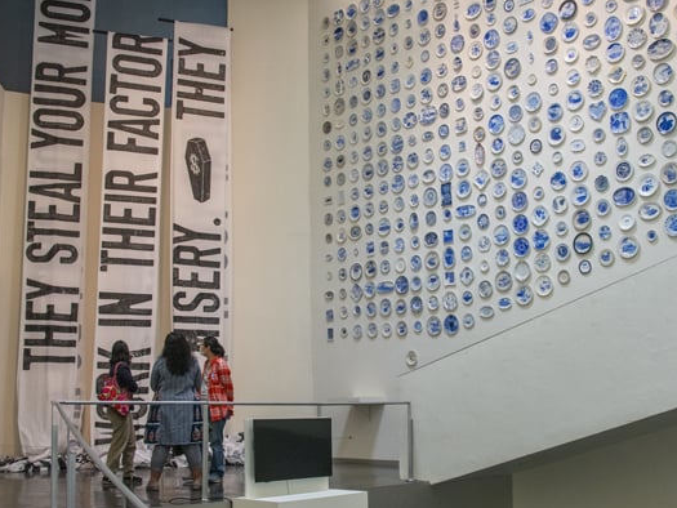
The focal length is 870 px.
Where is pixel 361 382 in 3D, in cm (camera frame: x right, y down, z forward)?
(30, 165, 1109)

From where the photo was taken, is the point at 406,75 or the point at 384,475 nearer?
the point at 384,475

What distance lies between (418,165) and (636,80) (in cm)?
297

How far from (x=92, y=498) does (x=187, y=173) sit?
5.94 meters

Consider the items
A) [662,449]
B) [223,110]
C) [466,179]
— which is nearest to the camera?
[662,449]

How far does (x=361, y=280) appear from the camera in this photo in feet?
36.9

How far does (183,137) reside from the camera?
477 inches

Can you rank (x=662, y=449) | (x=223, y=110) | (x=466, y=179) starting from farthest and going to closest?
1. (x=223, y=110)
2. (x=466, y=179)
3. (x=662, y=449)

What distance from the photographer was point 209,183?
39.6 feet

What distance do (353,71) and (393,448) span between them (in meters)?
5.01

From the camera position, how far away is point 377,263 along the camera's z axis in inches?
435

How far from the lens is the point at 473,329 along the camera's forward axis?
975cm

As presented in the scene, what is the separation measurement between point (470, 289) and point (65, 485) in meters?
4.72

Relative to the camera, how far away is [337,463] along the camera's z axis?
10.8m

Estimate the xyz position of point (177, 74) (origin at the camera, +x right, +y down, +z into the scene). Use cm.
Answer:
(-224, -250, 1229)

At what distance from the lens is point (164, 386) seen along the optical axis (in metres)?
7.59

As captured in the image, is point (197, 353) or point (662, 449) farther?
point (197, 353)

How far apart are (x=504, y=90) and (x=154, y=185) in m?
4.97

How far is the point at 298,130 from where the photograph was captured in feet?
40.8

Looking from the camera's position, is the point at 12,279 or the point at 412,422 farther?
the point at 12,279

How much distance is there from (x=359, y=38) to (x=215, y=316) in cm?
422

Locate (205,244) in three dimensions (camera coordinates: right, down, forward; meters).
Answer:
(-1.80, -0.13, 11.90)

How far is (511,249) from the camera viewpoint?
9.45 m
